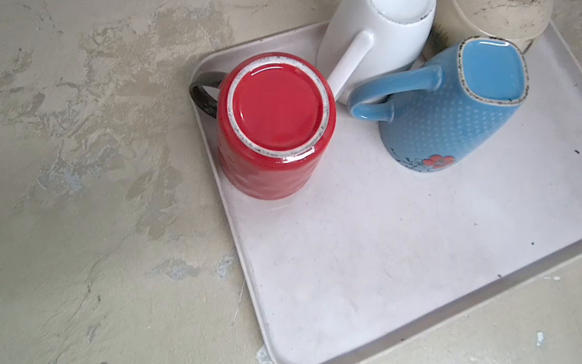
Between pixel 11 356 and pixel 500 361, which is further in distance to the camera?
pixel 500 361

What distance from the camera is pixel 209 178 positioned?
30.1cm

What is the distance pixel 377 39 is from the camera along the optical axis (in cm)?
24.9

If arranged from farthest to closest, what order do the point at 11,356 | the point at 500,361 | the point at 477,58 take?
the point at 500,361 > the point at 11,356 > the point at 477,58

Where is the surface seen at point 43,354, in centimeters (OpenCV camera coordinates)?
(-18.5, 11.9, 26.8)

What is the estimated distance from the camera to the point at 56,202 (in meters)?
0.285

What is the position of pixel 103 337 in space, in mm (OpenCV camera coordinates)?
(-143, 109, 274)

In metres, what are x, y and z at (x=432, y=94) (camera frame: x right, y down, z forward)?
(0.099, -0.058, 0.250)

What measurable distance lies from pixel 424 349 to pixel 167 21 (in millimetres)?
347

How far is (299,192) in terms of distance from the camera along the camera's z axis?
30.3cm

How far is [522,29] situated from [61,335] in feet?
1.373

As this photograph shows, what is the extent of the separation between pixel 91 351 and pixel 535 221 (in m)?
0.379

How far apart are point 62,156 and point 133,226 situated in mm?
84

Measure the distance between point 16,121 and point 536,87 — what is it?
1.566 feet

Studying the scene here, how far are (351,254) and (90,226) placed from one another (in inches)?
8.40

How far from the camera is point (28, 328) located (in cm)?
26.9

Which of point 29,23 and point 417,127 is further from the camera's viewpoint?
point 29,23

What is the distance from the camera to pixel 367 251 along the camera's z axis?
0.302m

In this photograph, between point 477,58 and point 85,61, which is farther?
point 85,61

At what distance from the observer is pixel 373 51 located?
25.7 centimetres

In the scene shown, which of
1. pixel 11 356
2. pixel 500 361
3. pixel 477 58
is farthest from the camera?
pixel 500 361

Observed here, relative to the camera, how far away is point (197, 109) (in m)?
0.306

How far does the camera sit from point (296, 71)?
0.226 m
